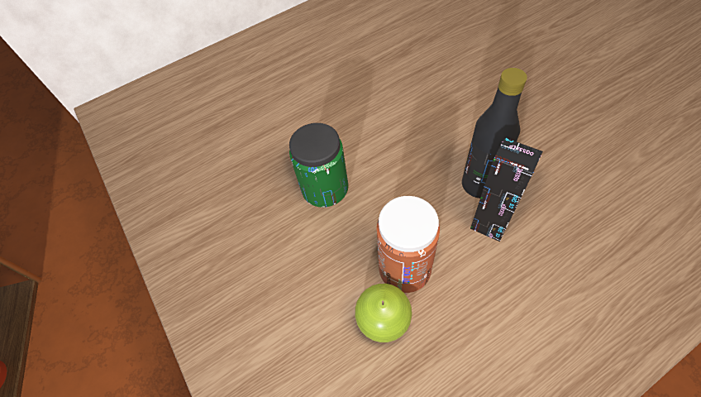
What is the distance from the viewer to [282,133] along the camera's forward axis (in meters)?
0.81

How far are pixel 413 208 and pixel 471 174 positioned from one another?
0.18 meters

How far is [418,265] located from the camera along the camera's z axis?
1.777 ft

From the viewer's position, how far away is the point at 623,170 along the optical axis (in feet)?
2.32

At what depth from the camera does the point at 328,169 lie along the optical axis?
62.6 centimetres

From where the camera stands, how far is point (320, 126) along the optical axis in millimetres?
639

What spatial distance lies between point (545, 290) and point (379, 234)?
0.882 feet

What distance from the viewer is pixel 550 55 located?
859mm

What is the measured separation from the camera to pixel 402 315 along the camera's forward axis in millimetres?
548

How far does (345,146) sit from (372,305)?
325 mm

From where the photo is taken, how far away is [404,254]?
20.23 inches

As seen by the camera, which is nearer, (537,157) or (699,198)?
(537,157)

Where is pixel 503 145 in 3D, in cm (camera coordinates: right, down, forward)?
(18.6, -6.4, 52.8)

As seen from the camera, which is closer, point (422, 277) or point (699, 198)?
point (422, 277)

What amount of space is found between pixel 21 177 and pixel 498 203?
1.79 metres

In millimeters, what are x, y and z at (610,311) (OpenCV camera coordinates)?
(356, 154, 591)

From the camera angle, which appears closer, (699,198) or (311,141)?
(311,141)
